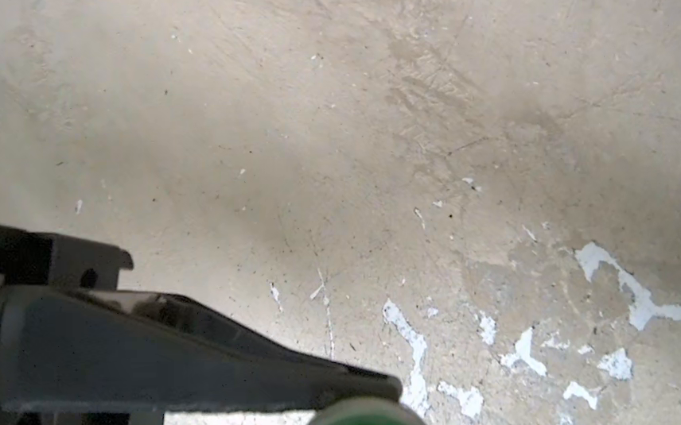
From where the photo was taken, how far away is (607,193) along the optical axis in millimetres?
277

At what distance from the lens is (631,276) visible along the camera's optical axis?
0.270 metres

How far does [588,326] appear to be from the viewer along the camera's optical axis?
10.65 inches

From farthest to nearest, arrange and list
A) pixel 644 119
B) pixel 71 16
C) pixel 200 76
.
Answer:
pixel 71 16 → pixel 200 76 → pixel 644 119

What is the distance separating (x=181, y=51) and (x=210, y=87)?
32 millimetres

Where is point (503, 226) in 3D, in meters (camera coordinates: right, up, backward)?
(0.088, -0.006, -0.285)

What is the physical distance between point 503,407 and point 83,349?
22.1 cm

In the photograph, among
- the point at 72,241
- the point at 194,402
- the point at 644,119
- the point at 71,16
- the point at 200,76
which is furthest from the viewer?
the point at 71,16

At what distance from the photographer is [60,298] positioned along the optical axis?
0.362ft

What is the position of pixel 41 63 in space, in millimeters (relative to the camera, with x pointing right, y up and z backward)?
(-195, 92, -353)

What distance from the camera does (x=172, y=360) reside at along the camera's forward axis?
0.112 metres

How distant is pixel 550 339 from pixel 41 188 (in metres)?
0.309

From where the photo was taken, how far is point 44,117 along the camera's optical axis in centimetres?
34.7

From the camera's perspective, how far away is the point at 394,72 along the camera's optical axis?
1.010 feet

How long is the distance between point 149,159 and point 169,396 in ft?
0.792

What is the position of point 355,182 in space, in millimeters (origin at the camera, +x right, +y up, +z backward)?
(9, 17, -303)

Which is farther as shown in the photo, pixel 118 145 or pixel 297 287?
pixel 118 145

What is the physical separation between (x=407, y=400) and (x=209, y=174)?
0.163 metres

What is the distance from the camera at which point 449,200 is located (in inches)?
11.49

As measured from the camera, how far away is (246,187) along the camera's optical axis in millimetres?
314

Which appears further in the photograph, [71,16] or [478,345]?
[71,16]

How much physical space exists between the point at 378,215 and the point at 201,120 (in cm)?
12.2

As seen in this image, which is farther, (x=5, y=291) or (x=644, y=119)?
(x=644, y=119)
